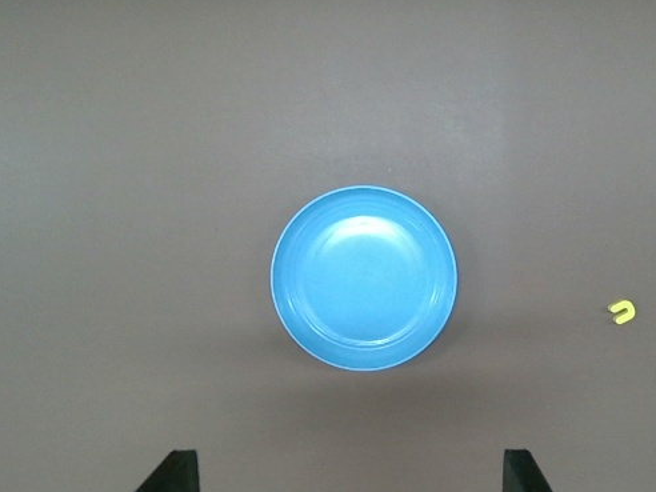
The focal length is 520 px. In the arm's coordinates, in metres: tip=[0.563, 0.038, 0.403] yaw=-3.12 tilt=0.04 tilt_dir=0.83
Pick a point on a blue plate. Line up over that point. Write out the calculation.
Blue plate: at (364, 276)
Going straight down, the gripper lands at: (386, 279)
Gap right in the image ≈ -0.024 m
Gap up in the image ≈ 0.004 m
Image right, in the arm's axes = (cos(yaw), sin(yaw)) = (cos(-3.12), sin(-3.12)) = (-1.000, -0.022)
Image up, in the arm's axes = (-sin(yaw), cos(yaw)) = (0.022, -1.000)
Move = gap right * image right + gap up * image up = -0.024 * (-1.000, -0.022) + 0.004 * (0.022, -1.000) = (0.024, -0.003) m
Target = tip + move = (0.563, 0.038) + (0.024, -0.003) = (0.587, 0.035) m
Distance to move = sqrt(0.024^2 + (-0.003)^2) = 0.024 m
Lined up before moving (within 0.02 m)? 0.024 >= 0.02, so no
